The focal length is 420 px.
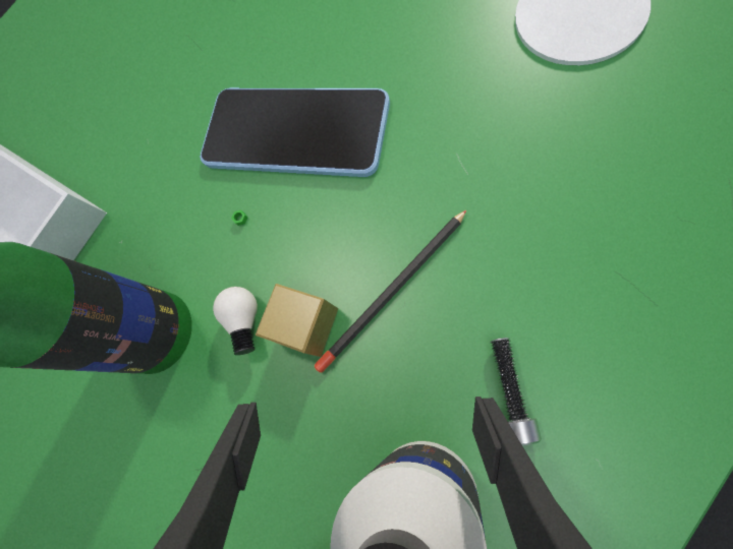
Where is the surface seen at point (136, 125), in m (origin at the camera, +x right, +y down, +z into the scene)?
(-0.198, -0.128, 0.360)

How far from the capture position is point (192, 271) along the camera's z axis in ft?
1.018

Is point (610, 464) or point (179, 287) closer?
point (610, 464)

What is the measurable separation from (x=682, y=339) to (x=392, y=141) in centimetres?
21.6

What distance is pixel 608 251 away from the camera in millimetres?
252

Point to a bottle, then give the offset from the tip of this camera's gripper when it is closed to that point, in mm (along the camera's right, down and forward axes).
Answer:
(412, 503), offset (17, 30, -4)

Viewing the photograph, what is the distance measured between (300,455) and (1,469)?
0.228 m

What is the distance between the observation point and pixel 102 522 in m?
0.275

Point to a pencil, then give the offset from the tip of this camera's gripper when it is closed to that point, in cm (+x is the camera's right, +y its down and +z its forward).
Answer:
(389,293), offset (1.5, -4.0, 11.4)

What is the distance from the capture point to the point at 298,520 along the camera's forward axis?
0.819 feet

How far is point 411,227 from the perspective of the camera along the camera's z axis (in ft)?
0.927

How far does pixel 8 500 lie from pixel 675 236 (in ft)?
1.547

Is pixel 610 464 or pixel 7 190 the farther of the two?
pixel 7 190

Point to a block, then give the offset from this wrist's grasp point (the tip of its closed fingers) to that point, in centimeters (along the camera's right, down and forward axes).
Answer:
(297, 320), offset (-4.0, -2.4, 9.4)

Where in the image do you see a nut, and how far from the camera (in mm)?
(237,215), 312 mm

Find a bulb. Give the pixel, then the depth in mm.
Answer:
(237, 317), 267 mm

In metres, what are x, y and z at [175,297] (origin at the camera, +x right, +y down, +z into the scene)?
(-0.137, 0.016, 0.300)

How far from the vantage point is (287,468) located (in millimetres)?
259

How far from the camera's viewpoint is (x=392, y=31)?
0.328 meters

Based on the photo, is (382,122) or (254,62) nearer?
(382,122)

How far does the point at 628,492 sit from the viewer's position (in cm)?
21.9

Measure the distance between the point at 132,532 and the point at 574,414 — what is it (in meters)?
0.283

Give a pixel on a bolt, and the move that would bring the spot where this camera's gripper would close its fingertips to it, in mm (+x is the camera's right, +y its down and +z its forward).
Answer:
(512, 394), offset (80, 14, 76)
